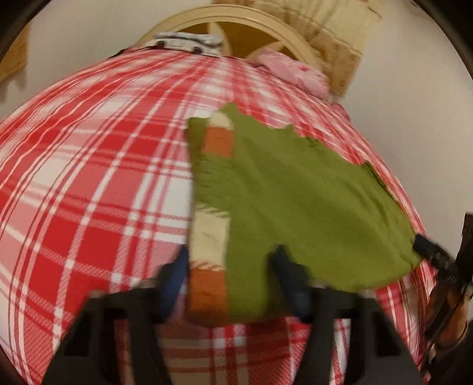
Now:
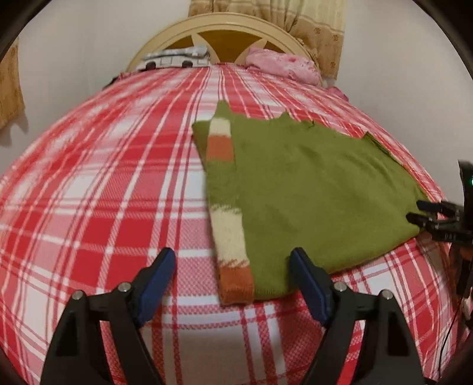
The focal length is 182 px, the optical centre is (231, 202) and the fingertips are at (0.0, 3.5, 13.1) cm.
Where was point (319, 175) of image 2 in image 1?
[315, 196]
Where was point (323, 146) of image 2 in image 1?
[322, 167]
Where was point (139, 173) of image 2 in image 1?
[115, 168]
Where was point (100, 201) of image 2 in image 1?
[67, 197]
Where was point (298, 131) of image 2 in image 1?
[299, 146]
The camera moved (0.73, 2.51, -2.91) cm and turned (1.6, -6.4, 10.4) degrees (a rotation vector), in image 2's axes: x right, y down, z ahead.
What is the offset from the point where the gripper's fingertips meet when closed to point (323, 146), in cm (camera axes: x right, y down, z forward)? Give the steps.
Same point in image 1: (322, 167)
Lens distortion: too large to triangulate
Depth by eye ≈ 26.4 cm
Right of the camera ≈ 15.2 cm
Down from the camera ≈ -9.2 cm
Offset = (right, down, depth) - fingertips = (15.2, -9.2, 26.4) - (0.0, 3.5, 13.1) = (15.2, -12.7, 13.3) cm
Between the fingers? no
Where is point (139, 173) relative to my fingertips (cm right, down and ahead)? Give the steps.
Same point in image 1: (115, 168)
Lens distortion: too large to triangulate
Depth by eye ≈ 19.2 cm
Right of the camera ≈ -10.8 cm
Down from the camera ≈ -3.4 cm
Offset = (right, down, depth) - fingertips = (-10.8, -3.4, 19.2) - (0.0, 3.5, 13.1) = (-10.8, -6.9, 6.1) cm
Between the fingers? no
